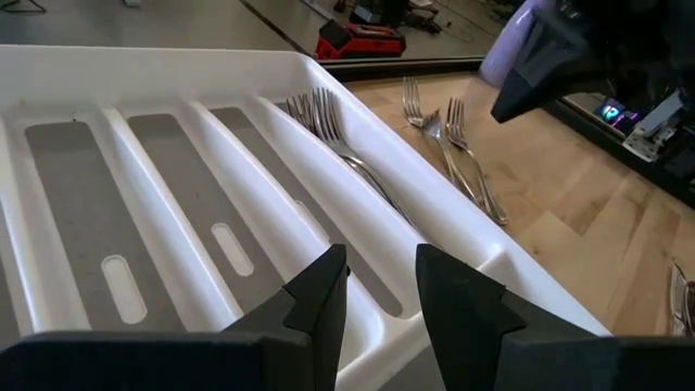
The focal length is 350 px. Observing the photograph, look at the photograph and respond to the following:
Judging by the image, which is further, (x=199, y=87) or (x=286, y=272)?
(x=199, y=87)

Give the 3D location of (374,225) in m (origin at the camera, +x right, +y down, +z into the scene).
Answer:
(0.017, 0.018, 0.246)

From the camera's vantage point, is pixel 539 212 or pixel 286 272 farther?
pixel 539 212

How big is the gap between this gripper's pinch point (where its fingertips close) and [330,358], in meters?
0.04

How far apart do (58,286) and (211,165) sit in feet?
0.41

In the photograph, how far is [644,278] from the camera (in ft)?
1.21

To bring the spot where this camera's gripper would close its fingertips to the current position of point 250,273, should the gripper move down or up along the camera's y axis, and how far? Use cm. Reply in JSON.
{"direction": "down", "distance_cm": 2.7}

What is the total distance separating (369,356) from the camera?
0.17 metres

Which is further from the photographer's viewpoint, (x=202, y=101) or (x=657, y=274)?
(x=657, y=274)

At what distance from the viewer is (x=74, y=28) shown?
186.5 cm

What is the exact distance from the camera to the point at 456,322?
7.5 centimetres

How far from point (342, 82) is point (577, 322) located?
369mm

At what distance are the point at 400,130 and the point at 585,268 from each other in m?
0.24

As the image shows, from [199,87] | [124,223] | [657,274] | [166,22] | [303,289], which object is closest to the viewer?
[303,289]

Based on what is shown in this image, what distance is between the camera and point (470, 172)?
40.8 centimetres

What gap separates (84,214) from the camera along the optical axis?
0.674 feet

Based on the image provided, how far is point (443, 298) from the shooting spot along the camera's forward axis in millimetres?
81

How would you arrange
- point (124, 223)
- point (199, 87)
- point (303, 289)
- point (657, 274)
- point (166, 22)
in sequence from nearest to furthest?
1. point (303, 289)
2. point (124, 223)
3. point (199, 87)
4. point (657, 274)
5. point (166, 22)

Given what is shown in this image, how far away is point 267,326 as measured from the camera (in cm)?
5.9

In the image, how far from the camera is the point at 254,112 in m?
0.33

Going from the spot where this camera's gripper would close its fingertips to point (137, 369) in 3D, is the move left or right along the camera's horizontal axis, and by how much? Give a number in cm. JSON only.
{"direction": "left", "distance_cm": 3.1}

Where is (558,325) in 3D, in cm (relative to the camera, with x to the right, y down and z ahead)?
(3.6, 2.2, 6.1)

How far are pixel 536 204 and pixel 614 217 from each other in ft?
0.43

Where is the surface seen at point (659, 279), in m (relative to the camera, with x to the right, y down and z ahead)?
(0.336, 0.088, 0.378)

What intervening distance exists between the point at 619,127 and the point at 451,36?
3.86 m

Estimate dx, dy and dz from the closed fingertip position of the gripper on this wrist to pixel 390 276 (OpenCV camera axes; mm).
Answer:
(17, 33, 127)

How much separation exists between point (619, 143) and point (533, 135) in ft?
0.61
